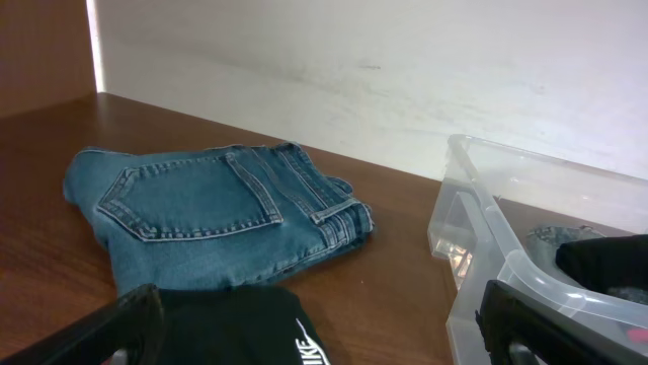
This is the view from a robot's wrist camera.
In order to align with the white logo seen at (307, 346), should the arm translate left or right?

left

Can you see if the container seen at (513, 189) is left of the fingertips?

no

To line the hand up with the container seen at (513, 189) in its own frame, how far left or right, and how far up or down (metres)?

0.252 metres right, 0.127 metres down

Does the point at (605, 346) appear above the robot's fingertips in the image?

no

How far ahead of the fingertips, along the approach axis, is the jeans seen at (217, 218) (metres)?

0.193 metres

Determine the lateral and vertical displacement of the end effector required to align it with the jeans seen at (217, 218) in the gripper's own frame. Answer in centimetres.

10.2 centimetres left, 9.4 centimetres down

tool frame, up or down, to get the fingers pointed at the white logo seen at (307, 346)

down

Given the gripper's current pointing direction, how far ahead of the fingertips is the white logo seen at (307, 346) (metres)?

0.086 metres

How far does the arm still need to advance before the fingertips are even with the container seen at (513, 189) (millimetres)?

319 millimetres

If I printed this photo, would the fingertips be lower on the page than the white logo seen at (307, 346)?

no

